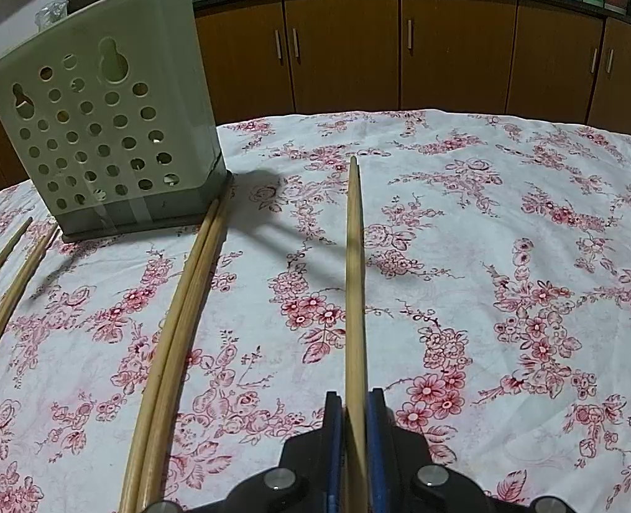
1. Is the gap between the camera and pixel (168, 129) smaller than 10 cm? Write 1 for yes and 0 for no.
0
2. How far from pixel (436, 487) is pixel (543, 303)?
Around 121 mm, point to point.
